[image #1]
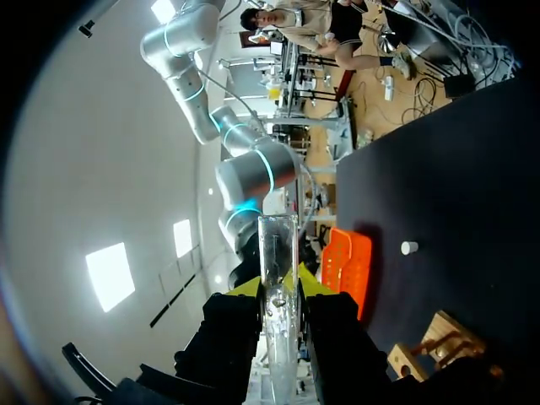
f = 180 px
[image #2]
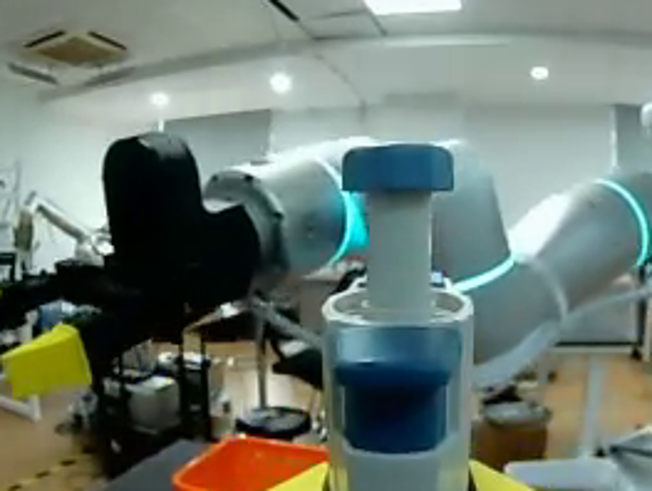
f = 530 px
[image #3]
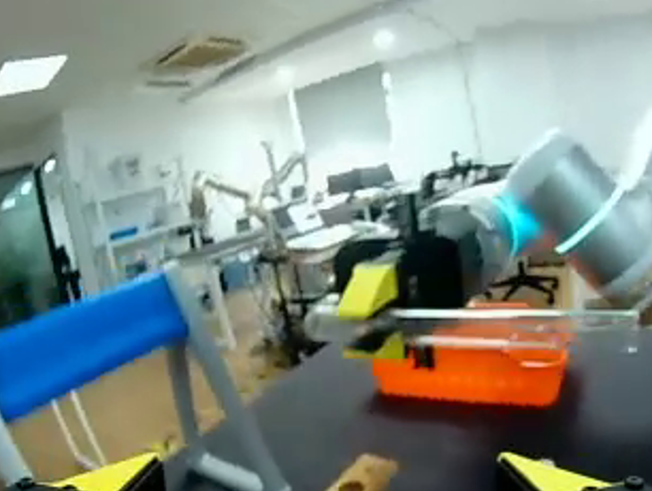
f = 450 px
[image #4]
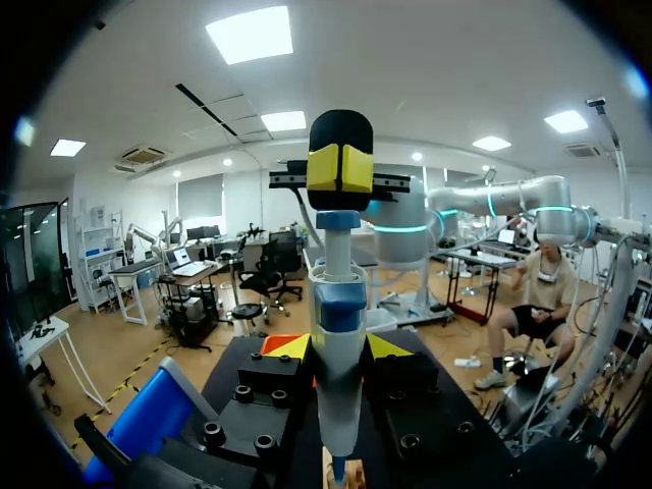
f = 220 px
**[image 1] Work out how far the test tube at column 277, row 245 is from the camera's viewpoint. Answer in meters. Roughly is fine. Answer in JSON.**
{"value_m": 0.1}

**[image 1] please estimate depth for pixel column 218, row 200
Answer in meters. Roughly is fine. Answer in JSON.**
{"value_m": 5.0}

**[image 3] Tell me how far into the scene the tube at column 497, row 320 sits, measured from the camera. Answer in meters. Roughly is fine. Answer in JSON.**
{"value_m": 0.2}

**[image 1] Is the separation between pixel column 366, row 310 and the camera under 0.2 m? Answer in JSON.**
{"value": false}

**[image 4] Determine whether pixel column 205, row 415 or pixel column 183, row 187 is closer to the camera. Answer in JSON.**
{"value": "pixel column 205, row 415"}

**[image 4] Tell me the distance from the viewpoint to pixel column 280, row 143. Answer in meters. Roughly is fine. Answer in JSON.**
{"value_m": 3.4}

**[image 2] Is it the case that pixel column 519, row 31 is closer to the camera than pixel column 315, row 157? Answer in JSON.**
{"value": false}

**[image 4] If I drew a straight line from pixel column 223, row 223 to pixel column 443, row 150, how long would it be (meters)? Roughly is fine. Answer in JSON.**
{"value_m": 5.4}

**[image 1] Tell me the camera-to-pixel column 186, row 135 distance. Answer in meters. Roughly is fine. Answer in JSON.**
{"value_m": 3.0}

